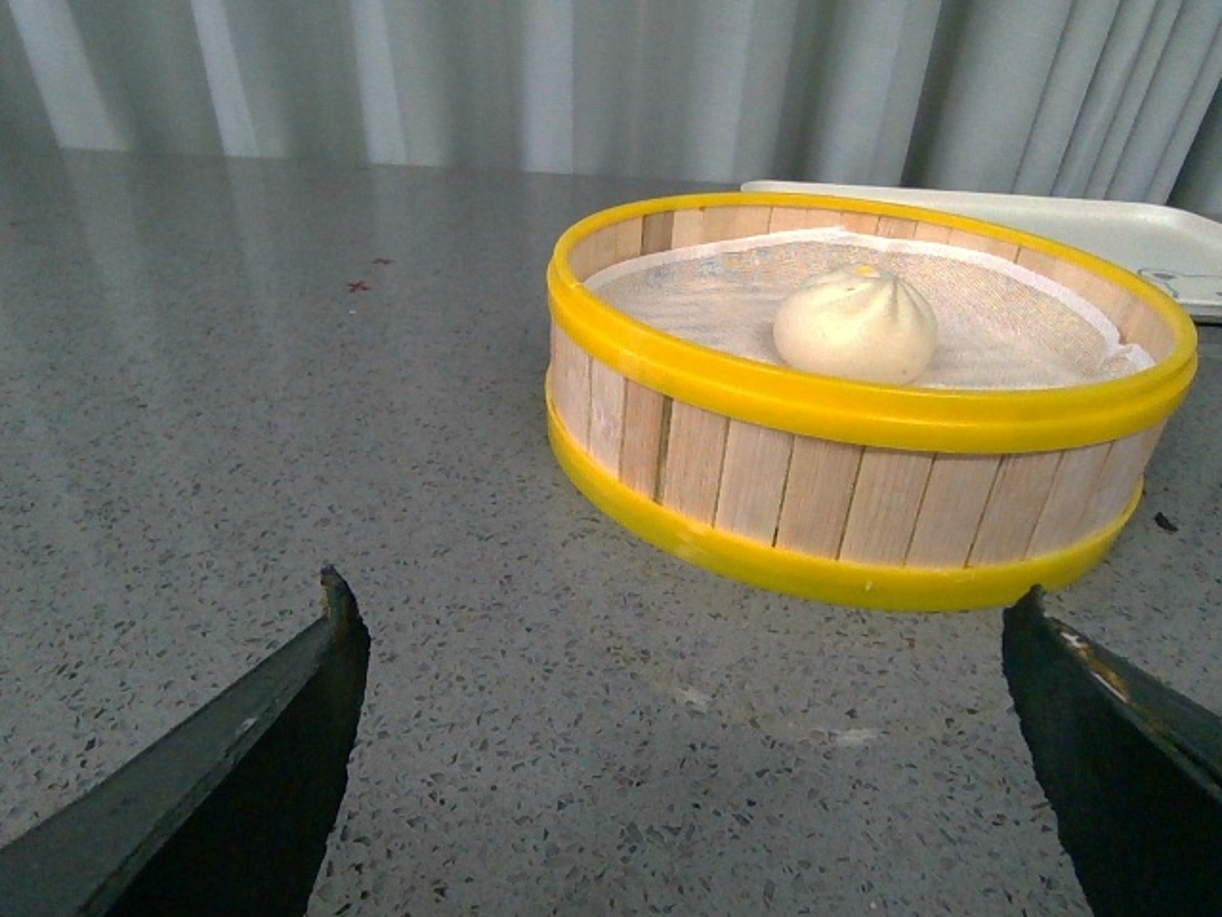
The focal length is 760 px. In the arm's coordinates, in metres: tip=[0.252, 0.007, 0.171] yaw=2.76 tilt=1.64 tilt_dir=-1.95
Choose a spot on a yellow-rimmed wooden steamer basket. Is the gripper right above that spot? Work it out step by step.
Yellow-rimmed wooden steamer basket: at (841, 488)
Where the gripper would land: below the picture
Error right in the picture ≈ 0.051 m
Error up in the picture ≈ 0.095 m
Picture right, in the arm's axes = (cos(yaw), sin(yaw)) = (cos(2.76), sin(2.76)) = (-0.928, 0.372)
Picture up, in the arm's axes = (-sin(yaw), cos(yaw)) = (-0.372, -0.928)
Move = error right · picture right + error up · picture up = 0.051 · (-0.928, 0.372) + 0.095 · (-0.372, -0.928) = (-0.083, -0.069) m
Goal = tip + move = (0.252, 0.007) + (-0.083, -0.069) = (0.169, -0.062) m
Distance to move = √((-0.083)² + (-0.069)²) = 0.108 m
Lined up (within 0.02 m)? 0.108 ≥ 0.02, so no
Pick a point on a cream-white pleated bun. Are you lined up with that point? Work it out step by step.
Cream-white pleated bun: at (858, 321)
Where the gripper would land: below the picture
Error right in the picture ≈ 0.076 m
Error up in the picture ≈ 0.176 m
Picture right, in the arm's axes = (cos(yaw), sin(yaw)) = (cos(2.76), sin(2.76)) = (-0.928, 0.372)
Picture up, in the arm's axes = (-sin(yaw), cos(yaw)) = (-0.372, -0.928)
Move = error right · picture right + error up · picture up = 0.076 · (-0.928, 0.372) + 0.176 · (-0.372, -0.928) = (-0.136, -0.135) m
Goal = tip + move = (0.252, 0.007) + (-0.136, -0.135) = (0.116, -0.128) m
Distance to move = √((-0.136)² + (-0.135)²) = 0.192 m
Lined up (within 0.02 m)? 0.192 ≥ 0.02, so no
